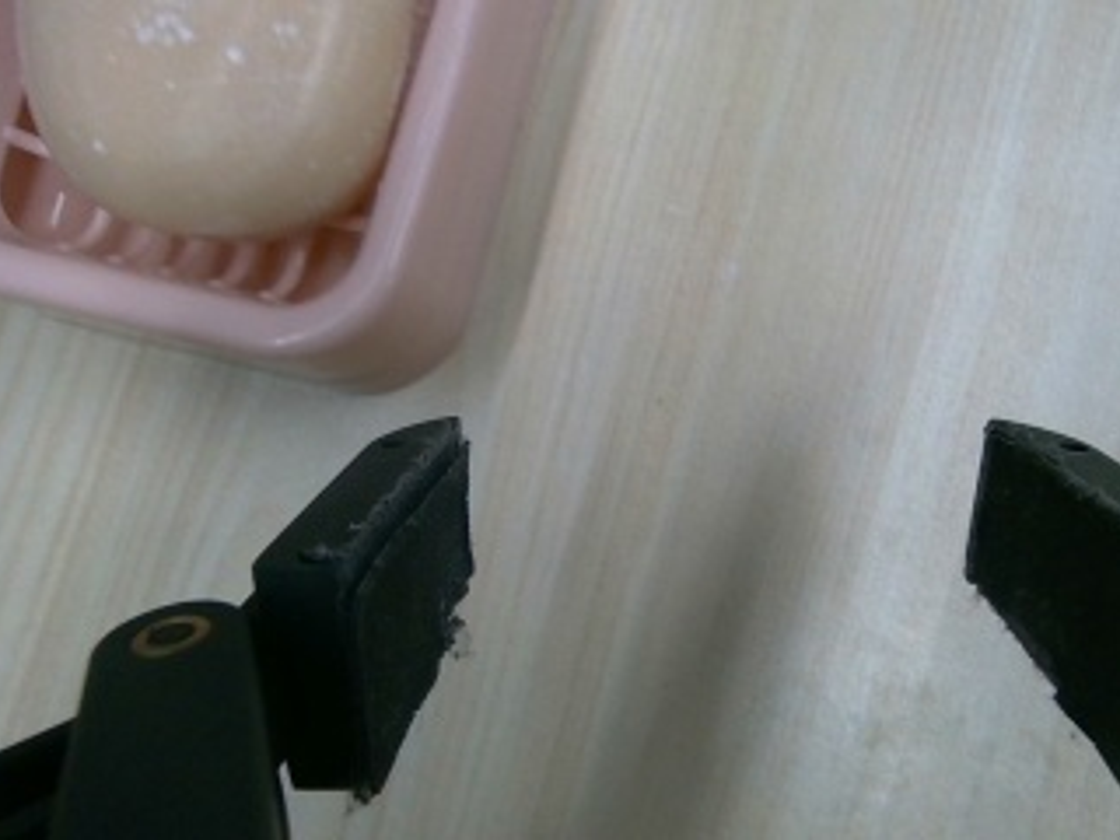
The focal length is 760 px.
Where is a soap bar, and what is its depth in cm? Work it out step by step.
Position in the image: (215, 103)
Edges: (36, 119), (393, 119)
Size in pixels = 393 - 36 = 357 px
Physical size ≈ 4.9 cm
Depth = focal length * physical size / size in pixels = 760 * 4.9 / 357 = 10.4 cm
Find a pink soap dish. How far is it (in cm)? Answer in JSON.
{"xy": [330, 306], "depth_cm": 10.9}
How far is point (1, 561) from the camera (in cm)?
14.0
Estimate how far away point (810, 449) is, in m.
0.141
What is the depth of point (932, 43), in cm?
14.8
